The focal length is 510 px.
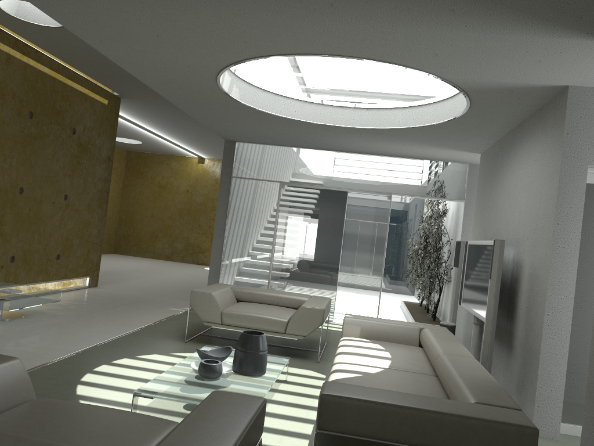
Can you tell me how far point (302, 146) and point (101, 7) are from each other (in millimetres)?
4837

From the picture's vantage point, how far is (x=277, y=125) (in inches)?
267

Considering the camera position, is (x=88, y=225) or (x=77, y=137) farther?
(x=88, y=225)

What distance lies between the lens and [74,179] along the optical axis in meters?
7.89

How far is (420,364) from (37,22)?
17.6 feet

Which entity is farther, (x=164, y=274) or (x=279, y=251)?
(x=164, y=274)

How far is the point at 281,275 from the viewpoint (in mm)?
8211

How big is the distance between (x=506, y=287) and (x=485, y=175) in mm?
2037

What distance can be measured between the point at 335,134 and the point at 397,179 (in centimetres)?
163

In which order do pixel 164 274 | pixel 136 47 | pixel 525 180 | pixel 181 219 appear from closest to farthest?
1. pixel 136 47
2. pixel 525 180
3. pixel 164 274
4. pixel 181 219

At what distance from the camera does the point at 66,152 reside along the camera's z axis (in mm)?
7598

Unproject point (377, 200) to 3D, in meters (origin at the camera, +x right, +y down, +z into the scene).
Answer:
(1.26, -0.36, 8.04)

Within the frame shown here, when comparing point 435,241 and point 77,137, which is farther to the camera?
point 435,241

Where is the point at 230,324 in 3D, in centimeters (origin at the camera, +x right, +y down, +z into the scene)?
(-71, 108, 551)

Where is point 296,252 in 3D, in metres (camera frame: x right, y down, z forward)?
(0.00, 0.47, 8.19)

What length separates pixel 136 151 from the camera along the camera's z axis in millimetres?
16216

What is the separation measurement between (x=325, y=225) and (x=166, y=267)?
704 cm

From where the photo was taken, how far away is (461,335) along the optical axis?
700 centimetres

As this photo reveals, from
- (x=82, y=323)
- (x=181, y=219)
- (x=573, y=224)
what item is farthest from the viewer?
(x=181, y=219)

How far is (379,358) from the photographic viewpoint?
403 centimetres

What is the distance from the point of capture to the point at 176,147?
14404 mm

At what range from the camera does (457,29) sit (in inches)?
126

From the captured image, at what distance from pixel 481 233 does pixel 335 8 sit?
13.8 ft
